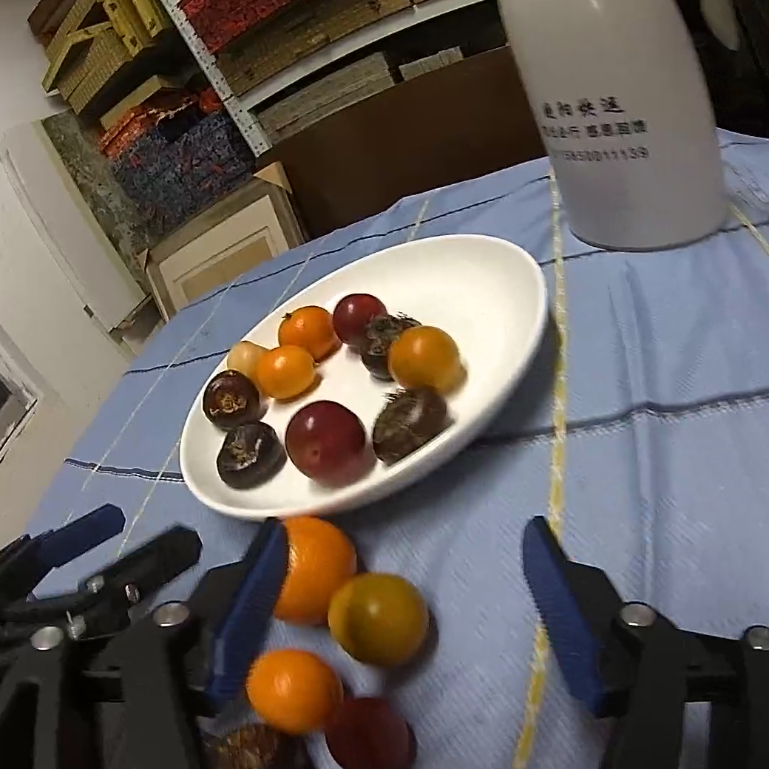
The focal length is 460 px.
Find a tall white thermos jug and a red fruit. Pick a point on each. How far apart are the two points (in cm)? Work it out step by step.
Tall white thermos jug: pixel (603, 50), depth ≈ 19.1 cm
Red fruit: pixel (357, 310), depth ≈ 29.7 cm
Difference across the image ≈ 21.3 cm
Depth difference = 29.7 − 19.1 = 10.6 cm
Total distance = √(difference across the image² + depth difference²) = √(21.3² + 10.6²) = 23.8 cm
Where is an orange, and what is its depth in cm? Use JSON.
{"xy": [291, 688], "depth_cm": 13.5}
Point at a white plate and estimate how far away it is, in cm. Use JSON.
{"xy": [476, 287], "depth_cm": 30.4}
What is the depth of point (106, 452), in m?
0.435
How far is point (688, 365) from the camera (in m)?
0.195
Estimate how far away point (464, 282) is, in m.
0.315
